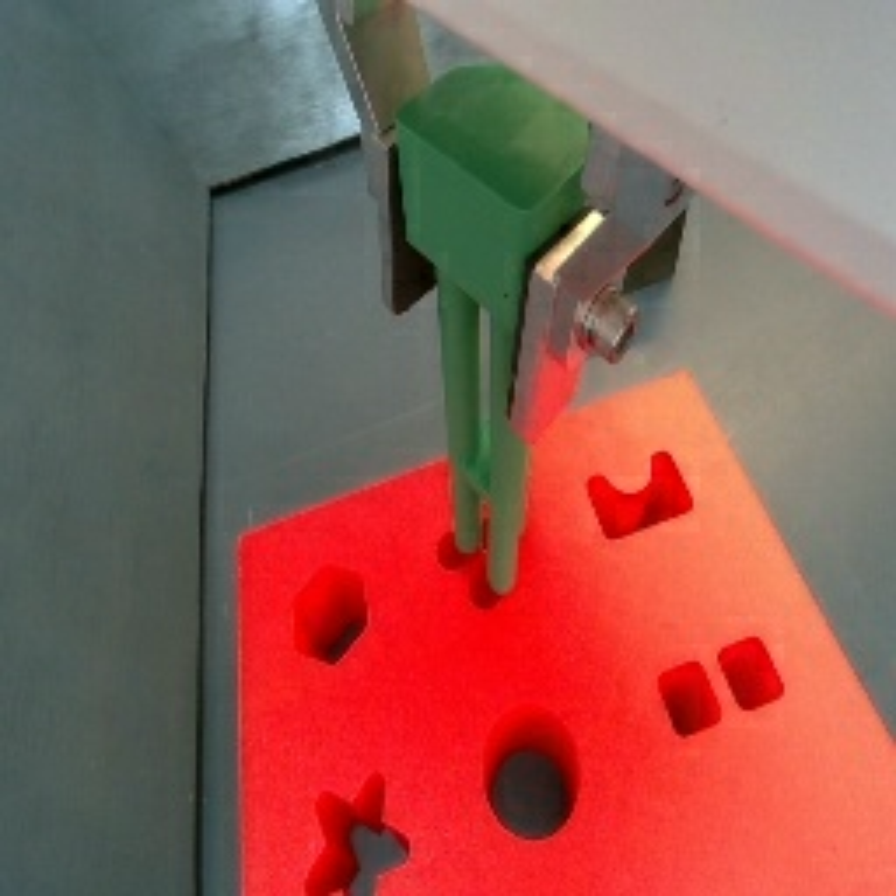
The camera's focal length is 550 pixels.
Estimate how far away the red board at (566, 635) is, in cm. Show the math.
True size ≈ 23.7 cm
Opposite edges: (243, 635), (831, 635)
Apparent size = 831 - 243 = 588 px
Distance = focal length * true size / apparent size = 550 * 23.7 / 588 = 22.2 cm
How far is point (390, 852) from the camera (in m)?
0.24
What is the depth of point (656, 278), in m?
0.37
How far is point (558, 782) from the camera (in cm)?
23.7
